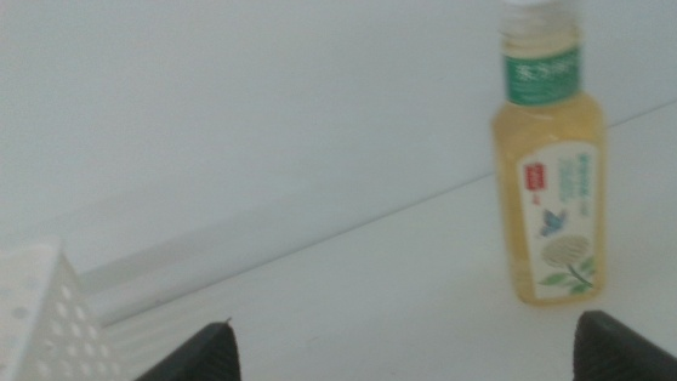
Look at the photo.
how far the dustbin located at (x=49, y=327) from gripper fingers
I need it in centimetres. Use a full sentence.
From the end effector fingertips to the dustbin located at (x=49, y=327) it is 23.3 centimetres.
